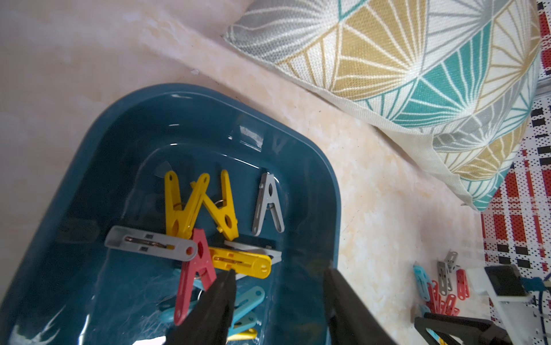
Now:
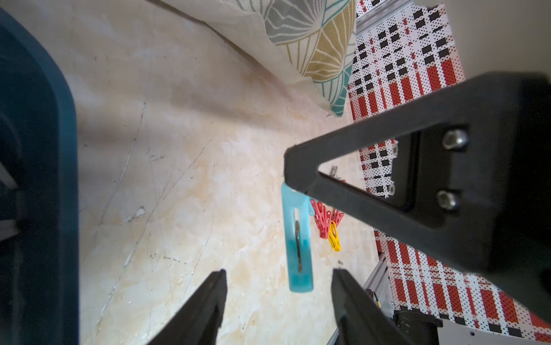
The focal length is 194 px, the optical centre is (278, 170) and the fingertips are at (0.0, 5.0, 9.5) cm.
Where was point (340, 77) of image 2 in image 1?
[493, 179]
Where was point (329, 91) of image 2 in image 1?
[477, 188]
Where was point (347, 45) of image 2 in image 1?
[510, 154]
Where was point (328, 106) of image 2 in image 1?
[469, 199]
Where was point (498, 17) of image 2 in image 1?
out of view
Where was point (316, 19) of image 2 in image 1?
[485, 140]
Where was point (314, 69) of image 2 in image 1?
[466, 170]
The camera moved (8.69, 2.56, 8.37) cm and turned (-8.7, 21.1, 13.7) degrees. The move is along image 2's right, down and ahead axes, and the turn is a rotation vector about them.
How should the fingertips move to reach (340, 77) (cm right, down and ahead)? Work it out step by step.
In image 1: (493, 179)
Lens distortion: small, but non-square pixels can throw off triangulation
Depth ≈ 26.4 cm
Right of the camera ≈ 8.5 cm
Down from the camera ≈ -11.9 cm
From the fingertips = (right, down, depth) - fingertips = (8.5, -11.9, 26.4) - (0.0, 5.0, 9.5) = (8.5, -16.9, 16.9) cm
Between the fingers? no
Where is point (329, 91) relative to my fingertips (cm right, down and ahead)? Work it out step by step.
In image 1: (477, 188)
Lens distortion: small, but non-square pixels can throw off triangulation
Depth ≈ 27.2 cm
Right of the camera ≈ 7.2 cm
Down from the camera ≈ -10.4 cm
From the fingertips = (right, down, depth) - fingertips = (7.2, -10.4, 27.2) - (0.0, 5.0, 9.5) = (7.2, -15.4, 17.7) cm
Between the fingers? no
